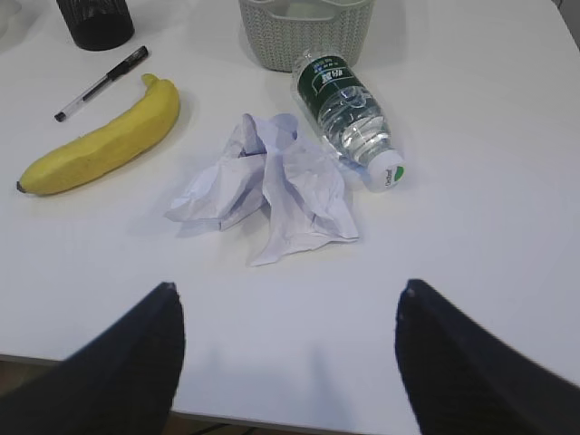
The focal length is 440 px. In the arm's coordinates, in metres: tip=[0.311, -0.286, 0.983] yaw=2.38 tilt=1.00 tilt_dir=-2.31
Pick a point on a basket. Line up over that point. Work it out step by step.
Basket: pixel (283, 27)
Where the gripper would land: (294, 411)
Offset right in the picture: about -0.005 m
Offset up in the picture: about 0.369 m
Picture right, in the arm's axes = (cos(yaw), sin(yaw)) = (cos(2.38), sin(2.38)) = (-0.724, 0.690)
Picture up, in the arm's axes = (-sin(yaw), cos(yaw)) = (-0.690, -0.724)
Move = offset right * picture right + offset up * picture up = -0.005 * (-0.724, 0.690) + 0.369 * (-0.690, -0.724) = (-0.251, -0.271) m
Goal = tip + move = (0.311, -0.286) + (-0.251, -0.271) = (0.060, -0.557) m
Distance to move = sqrt((-0.251)^2 + (-0.271)^2) = 0.369 m
Lined up before moving (within 0.02 m)? 0.369 >= 0.02, so no
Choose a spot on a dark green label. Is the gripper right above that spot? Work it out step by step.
Dark green label: pixel (329, 74)
Where the gripper would land: (294, 411)
Offset right in the picture: about 0.041 m
Offset up in the picture: about 0.298 m
Picture right, in the arm's axes = (cos(yaw), sin(yaw)) = (cos(2.38), sin(2.38)) = (-0.724, 0.690)
Picture up, in the arm's axes = (-sin(yaw), cos(yaw)) = (-0.690, -0.724)
Move = offset right * picture right + offset up * picture up = 0.041 * (-0.724, 0.690) + 0.298 * (-0.690, -0.724) = (-0.235, -0.187) m
Goal = tip + move = (0.311, -0.286) + (-0.235, -0.187) = (0.076, -0.473) m
Distance to move = sqrt((-0.235)^2 + (-0.187)^2) = 0.300 m
Lined up (within 0.02 m)? 0.300 >= 0.02, so no
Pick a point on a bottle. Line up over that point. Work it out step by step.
Bottle: pixel (349, 117)
Where the gripper would land: (294, 411)
Offset right in the picture: about 0.057 m
Offset up in the picture: about 0.245 m
Picture right, in the arm's axes = (cos(yaw), sin(yaw)) = (cos(2.38), sin(2.38)) = (-0.724, 0.690)
Picture up, in the arm's axes = (-sin(yaw), cos(yaw)) = (-0.690, -0.724)
Move = offset right * picture right + offset up * picture up = 0.057 * (-0.724, 0.690) + 0.245 * (-0.690, -0.724) = (-0.210, -0.138) m
Goal = tip + move = (0.311, -0.286) + (-0.210, -0.138) = (0.101, -0.424) m
Distance to move = sqrt((-0.210)^2 + (-0.138)^2) = 0.251 m
Lined up before moving (within 0.02 m)? 0.251 >= 0.02, so no
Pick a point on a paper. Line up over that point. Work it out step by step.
Paper: pixel (270, 167)
Where the gripper would land: (294, 411)
Offset right in the picture: about -0.015 m
Offset up in the picture: about 0.174 m
Picture right, in the arm's axes = (cos(yaw), sin(yaw)) = (cos(2.38), sin(2.38)) = (-0.724, 0.690)
Picture up, in the arm's axes = (-sin(yaw), cos(yaw)) = (-0.690, -0.724)
Move = offset right * picture right + offset up * picture up = -0.015 * (-0.724, 0.690) + 0.174 * (-0.690, -0.724) = (-0.109, -0.136) m
Goal = tip + move = (0.311, -0.286) + (-0.109, -0.136) = (0.202, -0.422) m
Distance to move = sqrt((-0.109)^2 + (-0.136)^2) = 0.174 m
Lined up before moving (within 0.02 m)? 0.174 >= 0.02, so no
